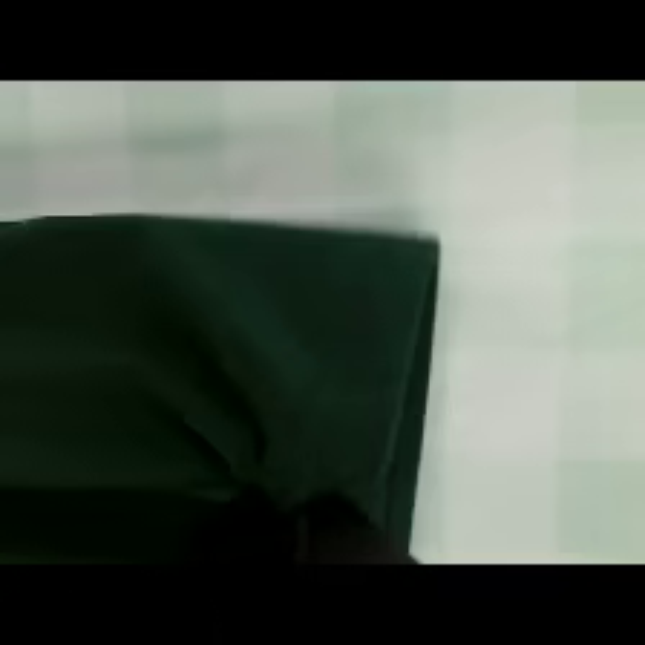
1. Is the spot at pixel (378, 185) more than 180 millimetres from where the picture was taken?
yes
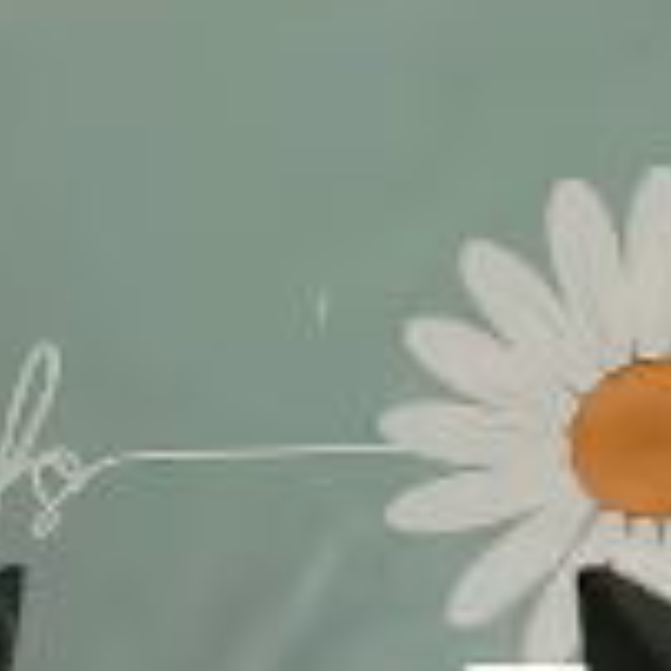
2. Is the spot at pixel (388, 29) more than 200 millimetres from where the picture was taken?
yes
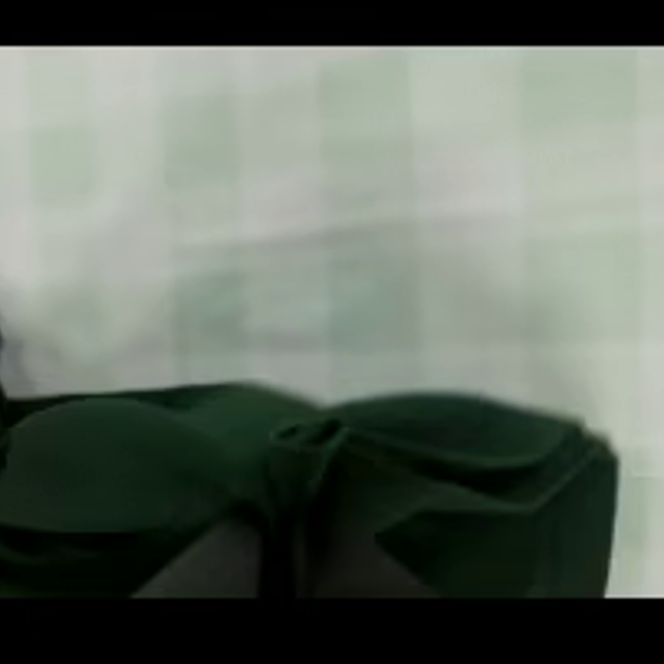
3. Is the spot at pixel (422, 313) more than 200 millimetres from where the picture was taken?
yes
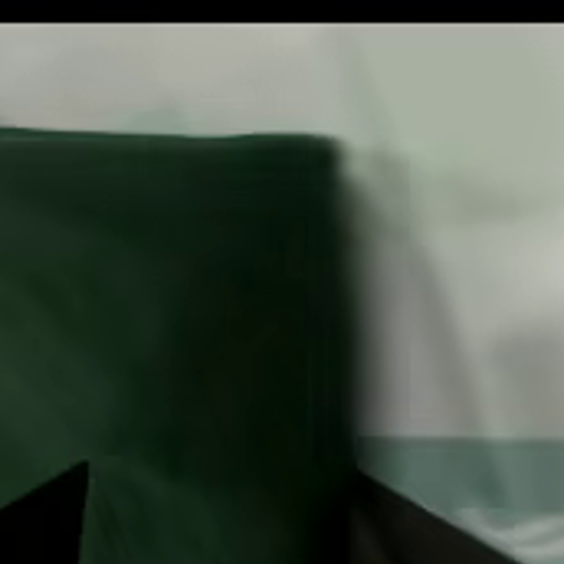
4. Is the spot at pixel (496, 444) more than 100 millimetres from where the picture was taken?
yes
